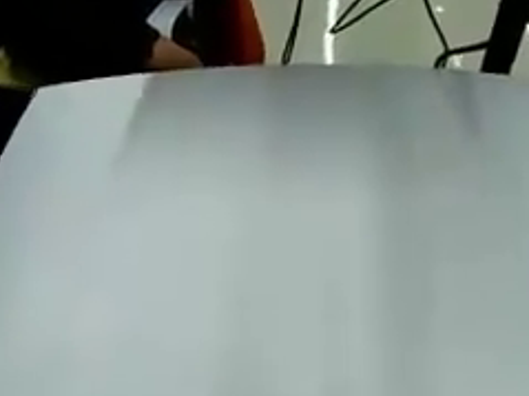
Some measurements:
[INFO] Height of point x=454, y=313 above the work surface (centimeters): 0.0
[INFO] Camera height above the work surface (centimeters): 20.9
